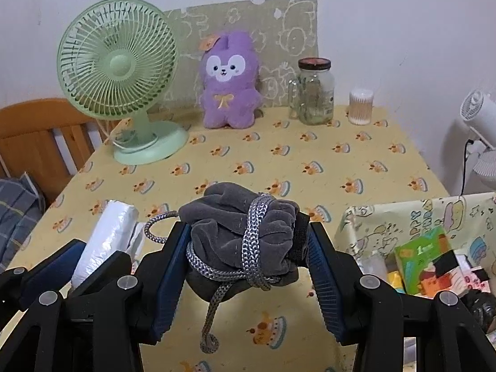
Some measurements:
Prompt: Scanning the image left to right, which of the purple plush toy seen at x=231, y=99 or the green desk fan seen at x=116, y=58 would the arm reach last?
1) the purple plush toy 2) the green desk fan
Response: 1) the purple plush toy

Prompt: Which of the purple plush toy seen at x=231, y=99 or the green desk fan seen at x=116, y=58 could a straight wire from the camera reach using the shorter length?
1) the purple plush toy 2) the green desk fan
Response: 2) the green desk fan

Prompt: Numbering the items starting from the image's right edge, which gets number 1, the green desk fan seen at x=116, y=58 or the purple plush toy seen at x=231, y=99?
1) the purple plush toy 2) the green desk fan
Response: 1) the purple plush toy

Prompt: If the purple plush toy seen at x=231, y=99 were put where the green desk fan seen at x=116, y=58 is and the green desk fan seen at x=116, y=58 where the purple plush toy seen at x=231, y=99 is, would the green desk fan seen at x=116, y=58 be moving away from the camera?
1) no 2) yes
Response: 2) yes

